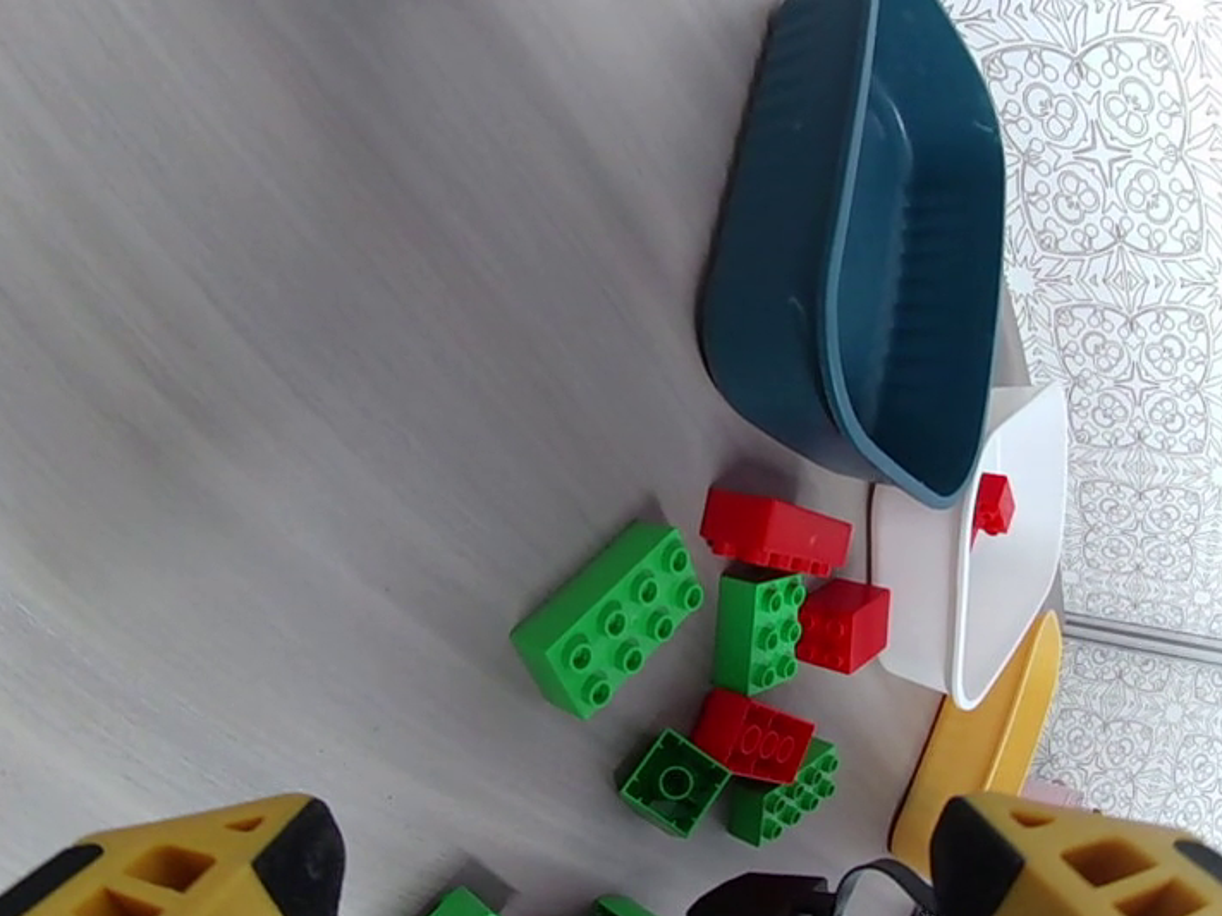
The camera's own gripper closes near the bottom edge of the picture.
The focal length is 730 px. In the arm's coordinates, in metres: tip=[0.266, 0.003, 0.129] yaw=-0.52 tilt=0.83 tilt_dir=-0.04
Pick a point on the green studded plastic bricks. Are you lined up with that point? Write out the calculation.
Green studded plastic bricks: pixel (611, 616)
Where the gripper would land if lowered vertically: (300, 646)
Error right in the picture: about 0.091 m
Error up in the picture: about -0.002 m
Picture right, in the arm's axes = (cos(yaw), sin(yaw)) = (cos(-0.52), sin(-0.52)) = (0.868, -0.497)
Picture up, in the arm's axes = (-sin(yaw), cos(yaw)) = (0.497, 0.868)
Move = error right * picture right + error up * picture up = 0.091 * (0.868, -0.497) + (-0.002) * (0.497, 0.868) = (0.078, -0.047) m
Target = tip + move = (0.266, 0.003) + (0.078, -0.047) = (0.344, -0.044) m
Distance to move = sqrt(0.078^2 + (-0.047)^2) = 0.091 m
Lined up (within 0.02 m)? 0.091 >= 0.02, so no
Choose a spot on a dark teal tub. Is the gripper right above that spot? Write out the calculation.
Dark teal tub: pixel (867, 241)
Where the gripper would land if lowered vertically: (300, 646)
Error right in the picture: about 0.284 m
Error up in the picture: about 0.154 m
Picture right, in the arm's axes = (cos(yaw), sin(yaw)) = (cos(-0.52), sin(-0.52)) = (0.868, -0.497)
Picture up, in the arm's axes = (-sin(yaw), cos(yaw)) = (0.497, 0.868)
Move = error right * picture right + error up * picture up = 0.284 * (0.868, -0.497) + 0.154 * (0.497, 0.868) = (0.323, -0.007) m
Target = tip + move = (0.266, 0.003) + (0.323, -0.007) = (0.589, -0.004) m
Distance to move = sqrt(0.323^2 + (-0.007)^2) = 0.323 m
Lined up (within 0.02 m)? 0.323 >= 0.02, so no
